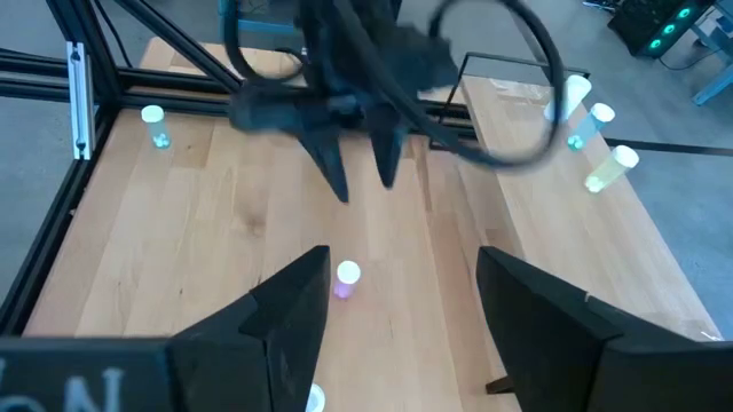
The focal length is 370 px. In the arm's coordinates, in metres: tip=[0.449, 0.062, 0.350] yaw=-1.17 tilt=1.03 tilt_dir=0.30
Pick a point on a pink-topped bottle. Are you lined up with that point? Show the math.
Pink-topped bottle: at (345, 278)
Spot straight below the gripper: below the image
Gap right in the image ~ 0.016 m
Gap up in the image ~ 0.139 m
Image right, in the arm's axes = (cos(yaw), sin(yaw)) = (cos(-1.17), sin(-1.17)) = (0.390, -0.921)
Image up, in the arm's axes = (-sin(yaw), cos(yaw)) = (0.921, 0.390)
Move = gap right * image right + gap up * image up = 0.016 * (0.390, -0.921) + 0.139 * (0.921, 0.390) = (0.134, 0.039) m
Target = tip + move = (0.449, 0.062) + (0.134, 0.039) = (0.583, 0.101) m
Length of the move = sqrt(0.134**2 + 0.039**2) = 0.140 m
Lined up (within 0.02 m)? 0.140 >= 0.02, so no
